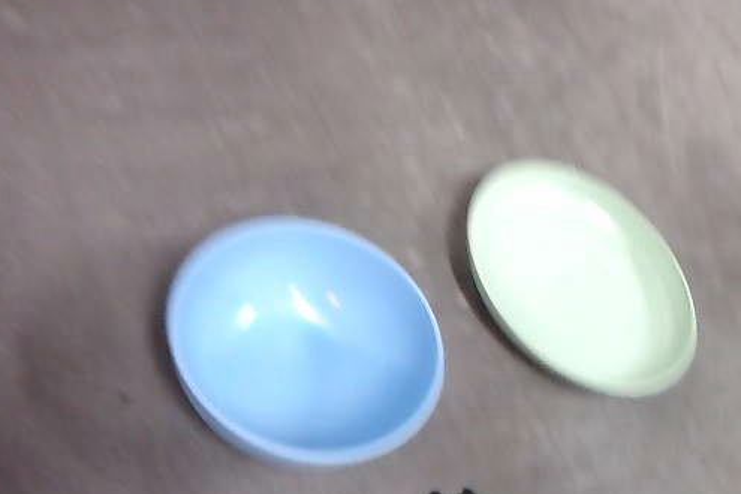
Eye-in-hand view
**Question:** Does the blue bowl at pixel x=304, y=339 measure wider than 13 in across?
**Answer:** Nope

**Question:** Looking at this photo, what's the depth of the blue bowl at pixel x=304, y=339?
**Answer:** Roughly 37.4 cm from the viewpoint.

